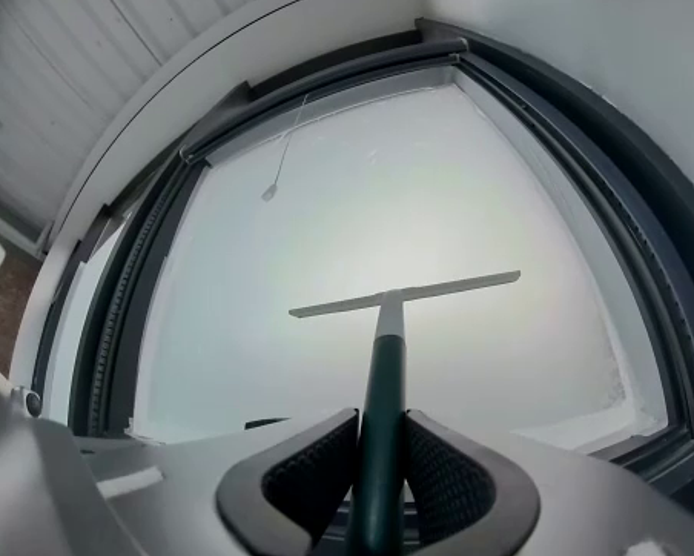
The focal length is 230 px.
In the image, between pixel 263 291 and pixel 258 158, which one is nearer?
pixel 263 291

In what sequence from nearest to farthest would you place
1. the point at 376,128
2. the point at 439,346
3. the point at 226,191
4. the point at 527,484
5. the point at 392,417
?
the point at 527,484
the point at 392,417
the point at 439,346
the point at 376,128
the point at 226,191

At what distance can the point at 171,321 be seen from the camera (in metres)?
0.398

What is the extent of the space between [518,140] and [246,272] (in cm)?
46.7

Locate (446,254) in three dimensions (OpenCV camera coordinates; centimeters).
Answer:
(11.3, -2.9, 25.1)

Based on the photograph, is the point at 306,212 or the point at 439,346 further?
the point at 306,212

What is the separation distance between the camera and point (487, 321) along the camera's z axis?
19.9cm

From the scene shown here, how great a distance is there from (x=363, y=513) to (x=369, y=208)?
0.331m

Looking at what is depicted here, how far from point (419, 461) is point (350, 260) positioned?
243 millimetres

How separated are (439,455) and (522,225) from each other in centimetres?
27.7

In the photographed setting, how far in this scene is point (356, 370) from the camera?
22.6 cm

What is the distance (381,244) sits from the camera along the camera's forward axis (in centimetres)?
29.1

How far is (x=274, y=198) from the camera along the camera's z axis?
17.40 inches

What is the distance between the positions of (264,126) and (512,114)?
1.887 ft

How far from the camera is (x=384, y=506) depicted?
67 millimetres

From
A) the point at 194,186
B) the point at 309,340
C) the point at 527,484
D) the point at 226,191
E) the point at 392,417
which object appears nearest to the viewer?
the point at 527,484

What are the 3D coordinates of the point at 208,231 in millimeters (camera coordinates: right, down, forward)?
(-307, -106, 491)

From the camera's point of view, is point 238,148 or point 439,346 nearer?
point 439,346

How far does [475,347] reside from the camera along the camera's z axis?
0.192 m

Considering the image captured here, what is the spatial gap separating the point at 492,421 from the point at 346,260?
24.3 cm

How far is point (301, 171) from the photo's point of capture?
456 mm

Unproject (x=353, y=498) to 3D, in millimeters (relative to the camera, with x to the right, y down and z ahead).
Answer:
(-1, 93, 74)

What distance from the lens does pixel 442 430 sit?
0.247 feet
